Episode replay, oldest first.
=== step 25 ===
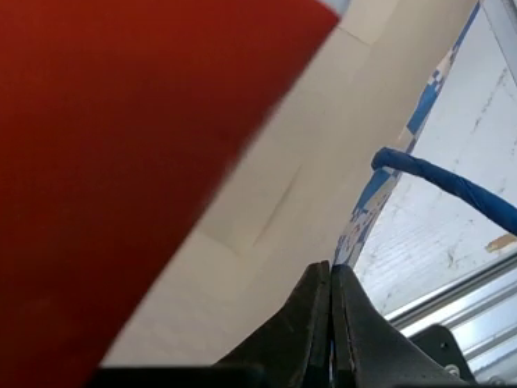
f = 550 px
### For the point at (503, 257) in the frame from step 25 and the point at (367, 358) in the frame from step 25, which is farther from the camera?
the point at (503, 257) in the frame from step 25

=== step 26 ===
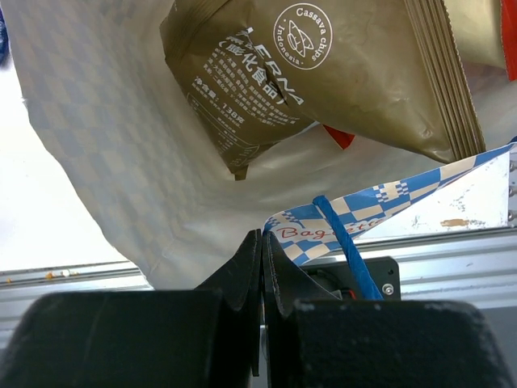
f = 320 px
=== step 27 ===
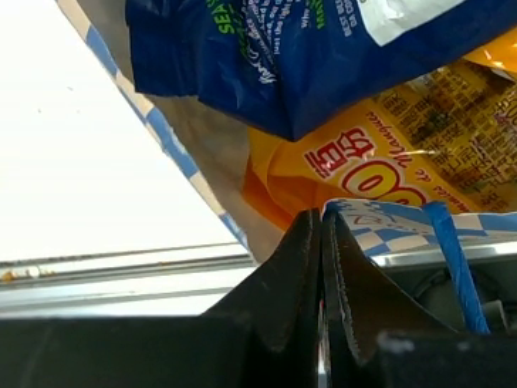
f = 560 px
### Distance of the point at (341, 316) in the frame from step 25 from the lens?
about 10.3 centimeters

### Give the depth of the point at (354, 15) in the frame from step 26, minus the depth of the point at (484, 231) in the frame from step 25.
-27.4 centimeters

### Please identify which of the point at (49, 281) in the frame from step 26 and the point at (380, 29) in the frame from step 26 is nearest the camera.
the point at (380, 29) in the frame from step 26

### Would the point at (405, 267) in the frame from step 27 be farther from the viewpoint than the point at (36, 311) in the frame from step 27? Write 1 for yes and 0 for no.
0

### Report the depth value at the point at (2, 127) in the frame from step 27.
about 44.7 centimeters

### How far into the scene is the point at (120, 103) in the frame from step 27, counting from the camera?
about 41.4 centimeters

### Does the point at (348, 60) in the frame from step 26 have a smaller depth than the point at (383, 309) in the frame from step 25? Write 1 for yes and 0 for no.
1

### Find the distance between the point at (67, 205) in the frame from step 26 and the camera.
about 39.7 centimeters

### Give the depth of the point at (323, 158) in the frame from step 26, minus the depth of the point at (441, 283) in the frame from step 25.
-5.6 centimeters

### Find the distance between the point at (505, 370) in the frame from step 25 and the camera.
about 40.0 centimeters

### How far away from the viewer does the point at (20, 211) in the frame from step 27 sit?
about 46.5 centimeters

